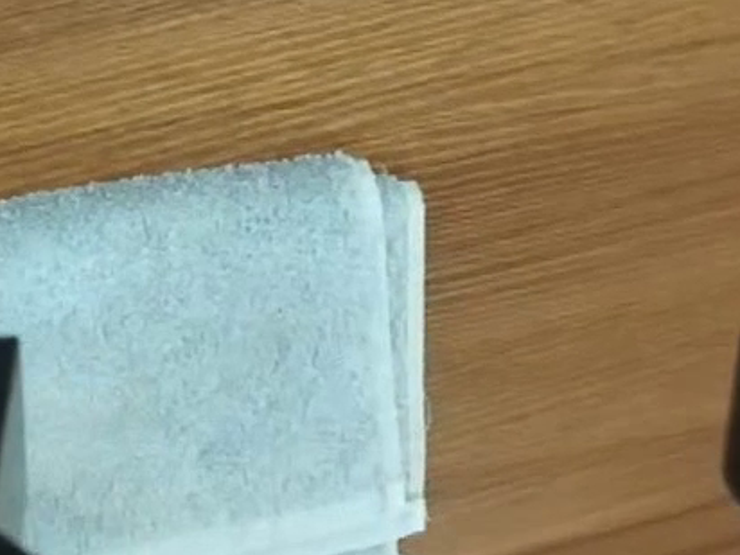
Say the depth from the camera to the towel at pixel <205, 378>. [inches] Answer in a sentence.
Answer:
The z-distance from the camera to the towel at pixel <205, 378> is 20.2 inches.
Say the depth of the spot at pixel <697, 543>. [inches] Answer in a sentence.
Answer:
The z-distance from the camera to the spot at pixel <697, 543> is 23.9 inches.
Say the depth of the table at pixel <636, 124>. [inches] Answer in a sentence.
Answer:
The z-distance from the camera to the table at pixel <636, 124> is 21.5 inches.
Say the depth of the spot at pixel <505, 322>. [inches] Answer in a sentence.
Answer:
The z-distance from the camera to the spot at pixel <505, 322> is 21.8 inches.
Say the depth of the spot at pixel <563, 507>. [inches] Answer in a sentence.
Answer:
The z-distance from the camera to the spot at pixel <563, 507> is 23.0 inches.
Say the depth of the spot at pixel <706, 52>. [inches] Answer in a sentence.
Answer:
The z-distance from the camera to the spot at pixel <706, 52> is 21.5 inches.
